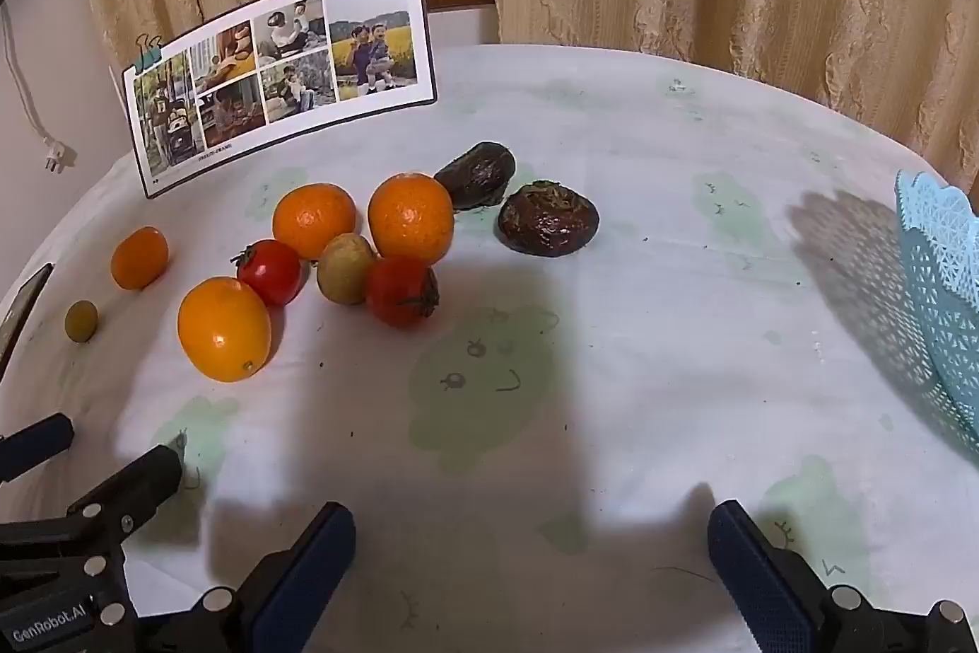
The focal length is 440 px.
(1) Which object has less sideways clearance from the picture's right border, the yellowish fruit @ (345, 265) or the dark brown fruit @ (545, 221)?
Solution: the dark brown fruit
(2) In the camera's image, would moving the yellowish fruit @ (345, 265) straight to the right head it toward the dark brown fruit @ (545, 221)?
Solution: yes
